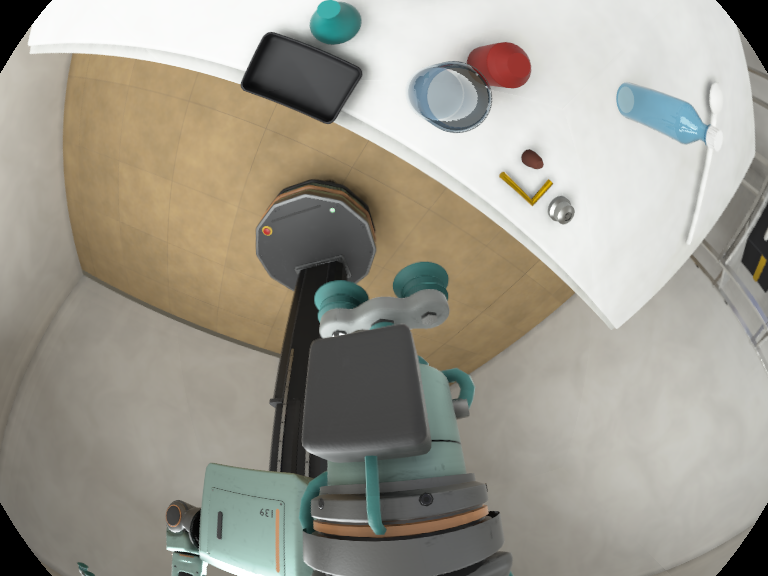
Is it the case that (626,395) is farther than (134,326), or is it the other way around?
(134,326)

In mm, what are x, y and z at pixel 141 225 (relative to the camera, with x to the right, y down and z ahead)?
(-1555, -401, 1162)

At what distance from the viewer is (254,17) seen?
16.7 cm

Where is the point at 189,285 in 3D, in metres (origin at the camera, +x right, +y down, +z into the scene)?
(-1.392, -0.018, 1.544)

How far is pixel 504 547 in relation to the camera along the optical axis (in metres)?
1.323

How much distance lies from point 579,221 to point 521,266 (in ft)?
4.452

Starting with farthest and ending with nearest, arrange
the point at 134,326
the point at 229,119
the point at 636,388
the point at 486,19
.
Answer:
the point at 134,326 > the point at 636,388 > the point at 229,119 > the point at 486,19

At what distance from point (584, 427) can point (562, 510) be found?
27.23 inches

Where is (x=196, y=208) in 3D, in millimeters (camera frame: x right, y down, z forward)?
(-1041, -441, 1170)

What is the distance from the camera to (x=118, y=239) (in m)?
1.184

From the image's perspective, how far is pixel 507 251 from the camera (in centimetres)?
154.1

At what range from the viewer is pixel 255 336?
1.974 meters

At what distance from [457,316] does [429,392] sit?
76.67 inches

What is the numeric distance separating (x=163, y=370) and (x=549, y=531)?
325.6cm

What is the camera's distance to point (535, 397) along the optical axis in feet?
6.176

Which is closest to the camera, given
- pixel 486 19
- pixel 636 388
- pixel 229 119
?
pixel 486 19

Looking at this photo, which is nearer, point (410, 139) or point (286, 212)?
point (410, 139)

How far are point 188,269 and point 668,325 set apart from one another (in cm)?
333.4

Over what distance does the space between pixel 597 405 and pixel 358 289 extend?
218.2 centimetres

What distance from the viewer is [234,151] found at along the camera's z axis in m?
1.003

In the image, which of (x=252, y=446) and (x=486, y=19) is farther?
(x=252, y=446)

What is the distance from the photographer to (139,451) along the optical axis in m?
0.994

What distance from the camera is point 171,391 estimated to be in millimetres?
1434
